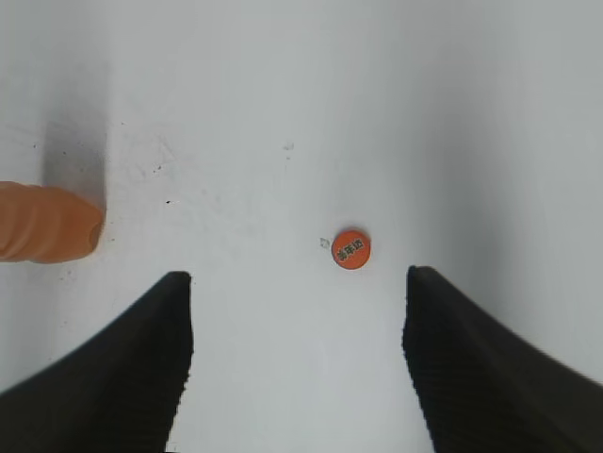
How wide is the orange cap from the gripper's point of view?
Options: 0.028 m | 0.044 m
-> 0.028 m
